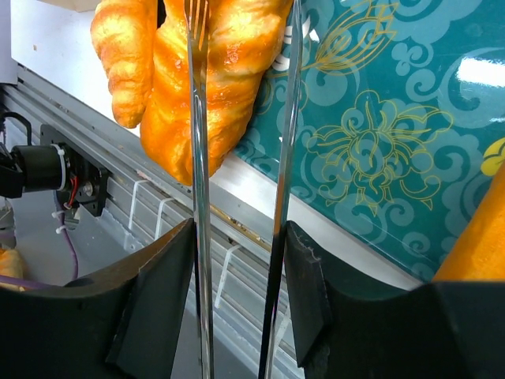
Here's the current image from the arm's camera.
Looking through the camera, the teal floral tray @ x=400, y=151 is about 169 mm away.
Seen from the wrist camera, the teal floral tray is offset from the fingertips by 87 mm right.
